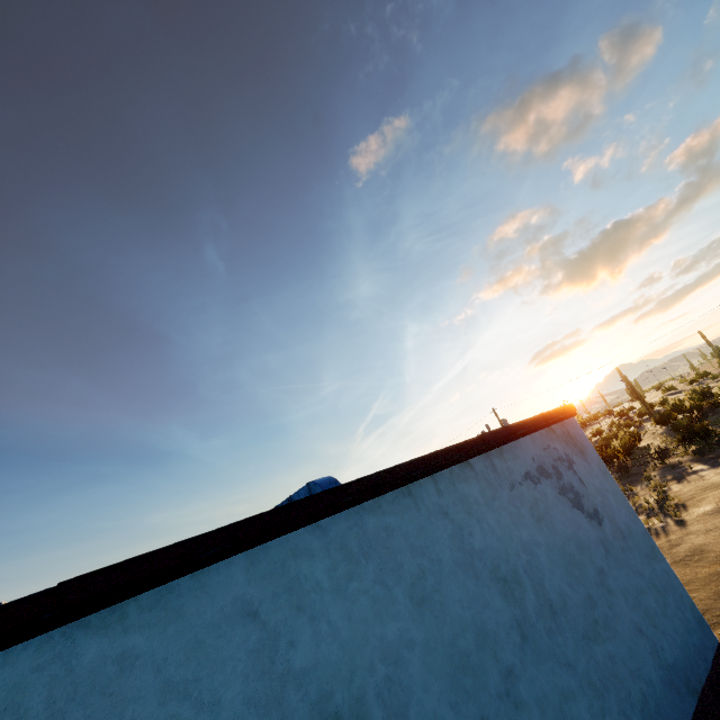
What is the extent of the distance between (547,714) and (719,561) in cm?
992

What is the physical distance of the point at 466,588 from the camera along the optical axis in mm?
4152

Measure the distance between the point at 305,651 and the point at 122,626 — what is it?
1.47m

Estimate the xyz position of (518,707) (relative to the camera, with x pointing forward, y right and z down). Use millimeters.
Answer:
(3734, 1640, 3600)

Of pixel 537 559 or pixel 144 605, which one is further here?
pixel 537 559

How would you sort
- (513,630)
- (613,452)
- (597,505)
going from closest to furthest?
(513,630) → (597,505) → (613,452)

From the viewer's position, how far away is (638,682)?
4645 mm

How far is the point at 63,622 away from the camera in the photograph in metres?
2.48

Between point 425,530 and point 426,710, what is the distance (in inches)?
61.1

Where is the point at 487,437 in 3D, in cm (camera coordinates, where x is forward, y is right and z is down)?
(557, 198, 119)

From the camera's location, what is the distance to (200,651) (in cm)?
278

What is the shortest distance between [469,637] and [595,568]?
276 cm

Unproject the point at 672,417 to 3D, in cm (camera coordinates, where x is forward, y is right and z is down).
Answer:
(3731, 3236, 600)

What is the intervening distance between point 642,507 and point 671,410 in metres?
33.4

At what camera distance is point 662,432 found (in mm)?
36062

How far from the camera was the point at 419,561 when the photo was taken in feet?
13.3

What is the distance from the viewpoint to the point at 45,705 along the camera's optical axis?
7.52 ft

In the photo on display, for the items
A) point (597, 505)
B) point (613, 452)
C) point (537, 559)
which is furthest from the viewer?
point (613, 452)

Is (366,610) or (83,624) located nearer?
(83,624)

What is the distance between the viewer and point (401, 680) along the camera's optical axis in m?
3.34

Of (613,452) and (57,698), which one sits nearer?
(57,698)

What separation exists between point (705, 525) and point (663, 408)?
58.8m

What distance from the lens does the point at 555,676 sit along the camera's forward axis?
4.12 m
